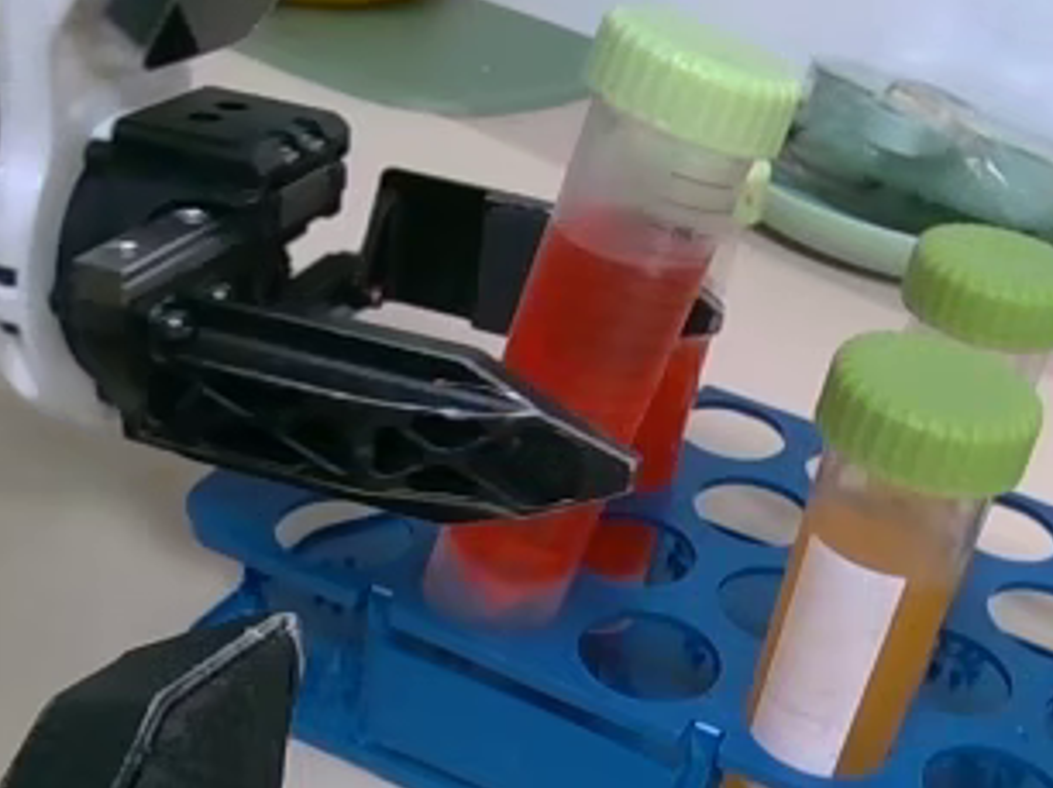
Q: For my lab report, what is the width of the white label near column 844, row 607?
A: 1.6 cm
